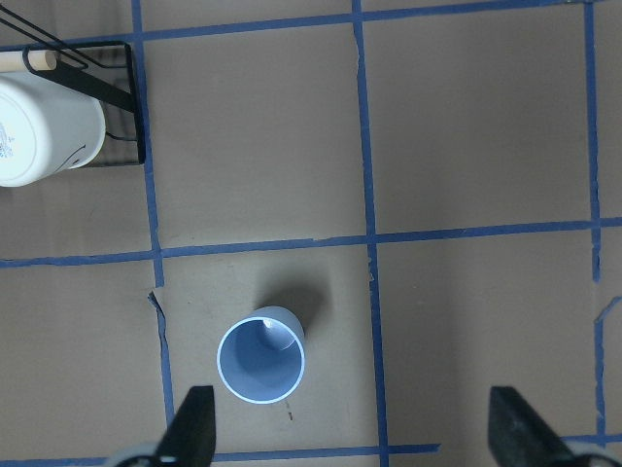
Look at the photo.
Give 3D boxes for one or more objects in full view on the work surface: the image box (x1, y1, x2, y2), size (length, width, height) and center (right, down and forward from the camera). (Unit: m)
blue plastic cup: [217, 306, 305, 404], [0.082, 0.076, 0.102], [-0.044, 0.109, 0.454] m

